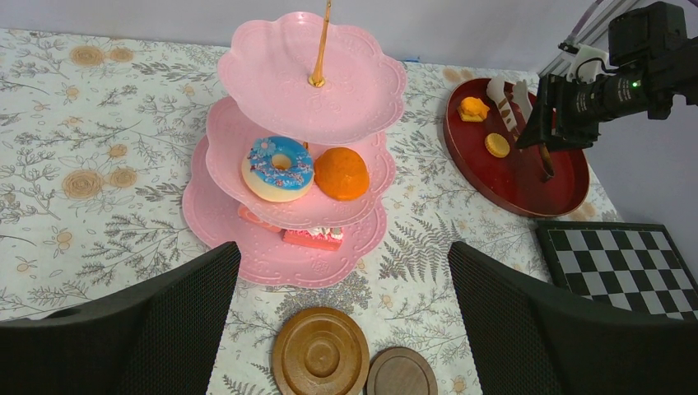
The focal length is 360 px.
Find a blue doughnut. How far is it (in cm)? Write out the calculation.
Position in the image: (291, 178)
Opposite edges: (250, 153), (313, 171)
Size in pixels = √((313 − 250)² + (171 − 153)²) = 66 px
True size ≈ 6.1 cm
Depth = focal length × true size / size in pixels = 360 × 6.1 / 66 = 33.3 cm
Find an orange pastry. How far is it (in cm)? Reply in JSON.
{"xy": [340, 166], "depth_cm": 36.4}
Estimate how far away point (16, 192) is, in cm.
37.9
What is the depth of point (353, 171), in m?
0.367
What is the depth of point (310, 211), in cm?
34.8
